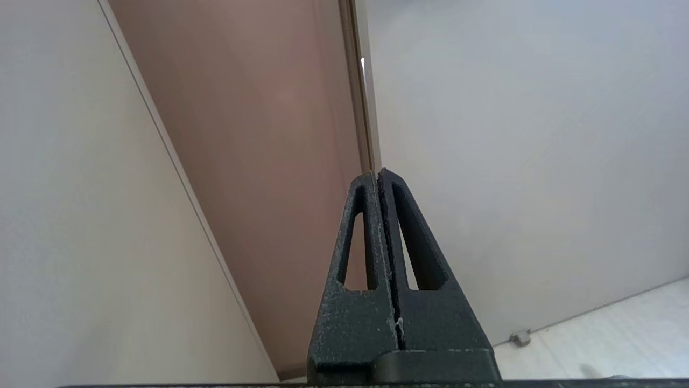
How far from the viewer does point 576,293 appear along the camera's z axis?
85.8cm

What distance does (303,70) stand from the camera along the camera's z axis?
1.847 ft

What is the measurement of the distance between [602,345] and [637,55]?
67.3 cm

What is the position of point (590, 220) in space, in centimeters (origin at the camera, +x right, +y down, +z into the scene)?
(51.0, 4.9, 72.5)

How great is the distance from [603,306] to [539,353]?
0.24 m

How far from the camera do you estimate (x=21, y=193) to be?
21.8cm

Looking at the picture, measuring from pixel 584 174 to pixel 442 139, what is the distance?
1.042ft

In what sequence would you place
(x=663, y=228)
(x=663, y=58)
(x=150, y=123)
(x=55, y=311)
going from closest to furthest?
(x=55, y=311) → (x=150, y=123) → (x=663, y=58) → (x=663, y=228)

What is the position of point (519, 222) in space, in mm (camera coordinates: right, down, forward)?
(337, 50, 680)

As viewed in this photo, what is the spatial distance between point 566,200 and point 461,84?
0.35m

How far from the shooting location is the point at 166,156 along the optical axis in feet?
1.52

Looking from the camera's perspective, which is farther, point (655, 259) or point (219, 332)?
point (655, 259)

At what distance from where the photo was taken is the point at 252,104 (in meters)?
0.57

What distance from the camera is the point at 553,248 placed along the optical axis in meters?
0.74

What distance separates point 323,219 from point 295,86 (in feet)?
0.88

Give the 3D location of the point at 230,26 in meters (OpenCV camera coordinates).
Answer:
(-0.168, -0.249, 0.511)

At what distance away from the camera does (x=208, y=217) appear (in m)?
0.66

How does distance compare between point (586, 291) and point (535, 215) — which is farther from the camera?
point (586, 291)

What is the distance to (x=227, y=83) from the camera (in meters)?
0.55

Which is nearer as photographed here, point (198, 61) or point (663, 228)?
point (198, 61)

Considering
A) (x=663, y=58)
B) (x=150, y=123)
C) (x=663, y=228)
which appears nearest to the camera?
(x=150, y=123)

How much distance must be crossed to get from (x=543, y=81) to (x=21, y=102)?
2.006 ft

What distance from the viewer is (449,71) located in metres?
0.50
